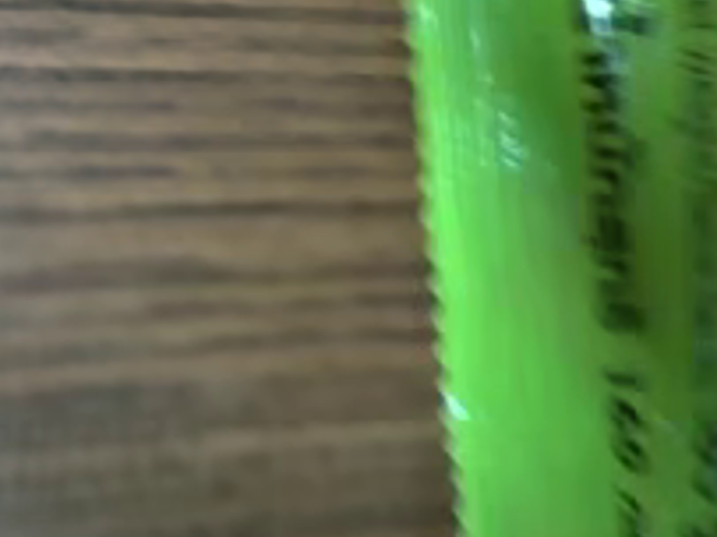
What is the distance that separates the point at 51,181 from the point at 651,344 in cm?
4.9

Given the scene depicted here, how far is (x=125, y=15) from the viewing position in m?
0.098

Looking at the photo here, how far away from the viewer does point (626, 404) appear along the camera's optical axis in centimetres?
9.5

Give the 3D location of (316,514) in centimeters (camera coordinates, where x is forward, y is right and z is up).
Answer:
(10.8, -0.4, -2.3)

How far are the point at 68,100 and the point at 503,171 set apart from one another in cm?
3.4

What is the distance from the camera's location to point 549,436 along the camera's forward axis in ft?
0.323

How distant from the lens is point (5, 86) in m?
0.098

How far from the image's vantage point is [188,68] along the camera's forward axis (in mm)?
99

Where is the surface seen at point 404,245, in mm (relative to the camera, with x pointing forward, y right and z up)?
(104, 4, 2)

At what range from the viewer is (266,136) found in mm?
101

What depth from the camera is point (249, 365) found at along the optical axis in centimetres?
10.4

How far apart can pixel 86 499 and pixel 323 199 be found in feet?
0.107

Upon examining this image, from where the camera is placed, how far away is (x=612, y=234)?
0.093 meters

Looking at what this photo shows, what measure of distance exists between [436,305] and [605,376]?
0.71 inches

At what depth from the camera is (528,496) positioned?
10.1cm

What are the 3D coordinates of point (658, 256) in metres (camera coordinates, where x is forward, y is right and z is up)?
(0.092, 0.024, 0.001)
